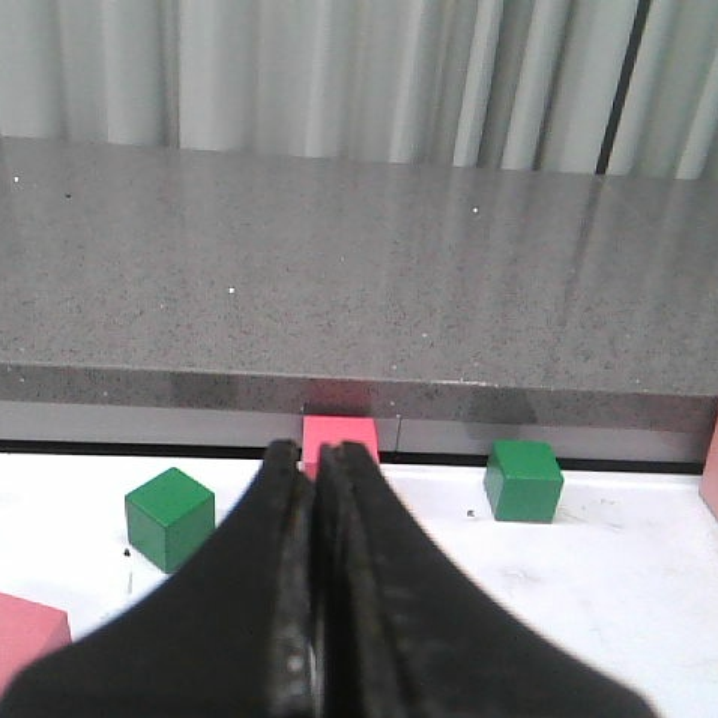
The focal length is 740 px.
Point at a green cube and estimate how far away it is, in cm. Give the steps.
Pixel: (168, 511)
Opposite edges: (137, 547), (198, 483)
Apparent size = √((198 − 137)² + (547 − 483)²) = 88 px
True size ≈ 6.5 cm
Distance from the camera = focal length × true size ÷ apparent size = 740 × 6.5 ÷ 88 = 54.7 cm
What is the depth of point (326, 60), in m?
1.095
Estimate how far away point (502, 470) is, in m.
0.603
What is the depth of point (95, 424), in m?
0.647
